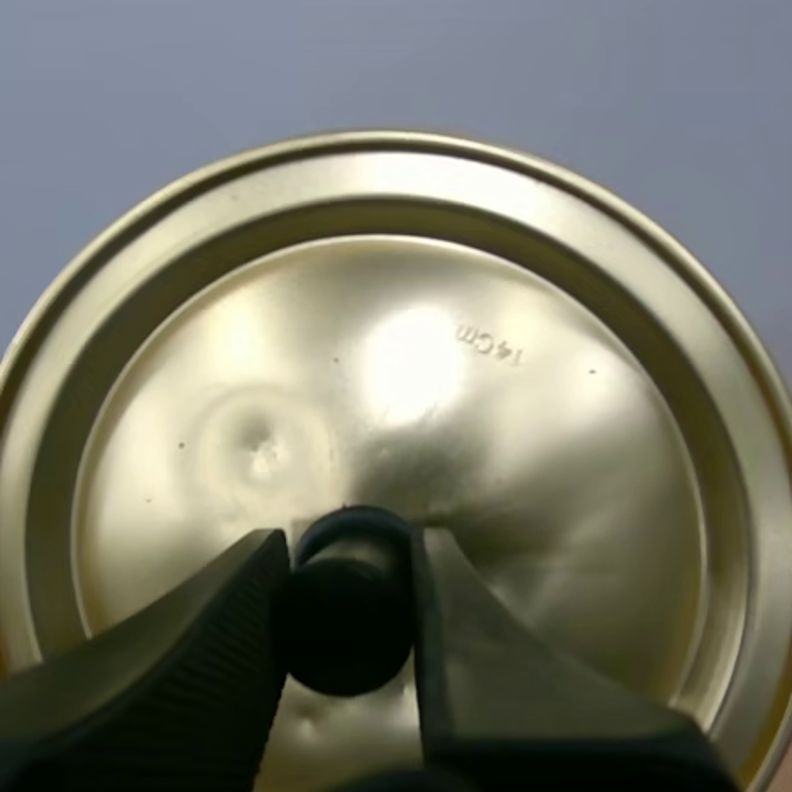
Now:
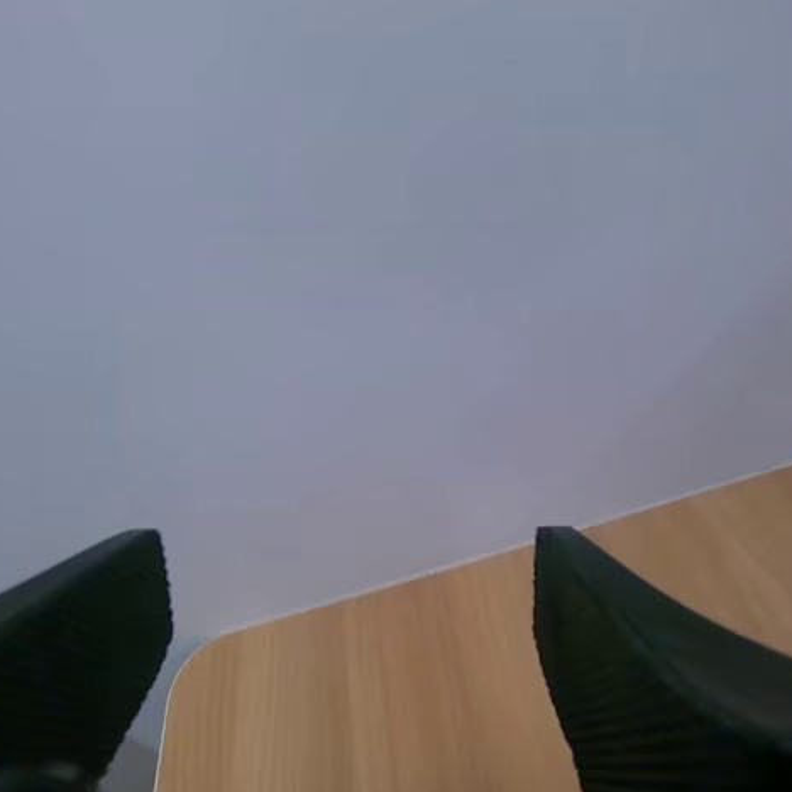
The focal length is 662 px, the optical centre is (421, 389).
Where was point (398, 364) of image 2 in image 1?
hidden
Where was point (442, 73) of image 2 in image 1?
[546, 50]
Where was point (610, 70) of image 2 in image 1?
[709, 45]
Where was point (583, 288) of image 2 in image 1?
hidden
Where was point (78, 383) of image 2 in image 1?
hidden
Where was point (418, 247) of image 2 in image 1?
hidden
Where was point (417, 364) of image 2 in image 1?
hidden
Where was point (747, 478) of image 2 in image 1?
out of view
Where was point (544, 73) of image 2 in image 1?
[643, 49]
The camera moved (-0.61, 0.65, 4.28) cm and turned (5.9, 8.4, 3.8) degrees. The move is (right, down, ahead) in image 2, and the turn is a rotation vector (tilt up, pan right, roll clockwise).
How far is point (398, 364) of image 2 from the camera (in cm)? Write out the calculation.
Same point in image 1: hidden, so can't triangulate
Depth ≈ 36.6 cm
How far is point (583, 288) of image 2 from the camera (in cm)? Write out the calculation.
Same point in image 1: hidden, so can't triangulate
Depth ≈ 35.4 cm
